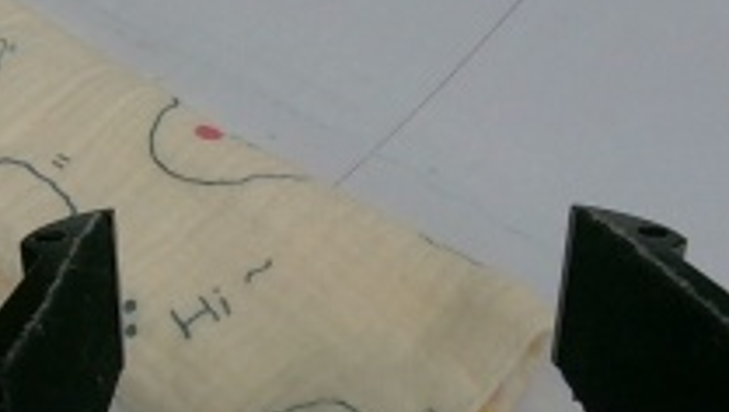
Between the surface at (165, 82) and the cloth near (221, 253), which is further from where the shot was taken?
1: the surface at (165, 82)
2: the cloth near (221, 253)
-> 1
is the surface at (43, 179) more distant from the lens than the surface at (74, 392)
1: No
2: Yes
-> 2
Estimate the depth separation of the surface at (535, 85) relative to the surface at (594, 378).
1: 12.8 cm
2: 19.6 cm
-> 1
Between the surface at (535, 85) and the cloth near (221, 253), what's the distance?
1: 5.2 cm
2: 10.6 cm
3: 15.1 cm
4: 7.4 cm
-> 2
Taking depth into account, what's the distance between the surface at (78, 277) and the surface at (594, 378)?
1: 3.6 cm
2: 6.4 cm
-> 2
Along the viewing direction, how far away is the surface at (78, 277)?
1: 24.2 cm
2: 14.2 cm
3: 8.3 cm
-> 3
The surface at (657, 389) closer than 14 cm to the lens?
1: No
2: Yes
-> 2
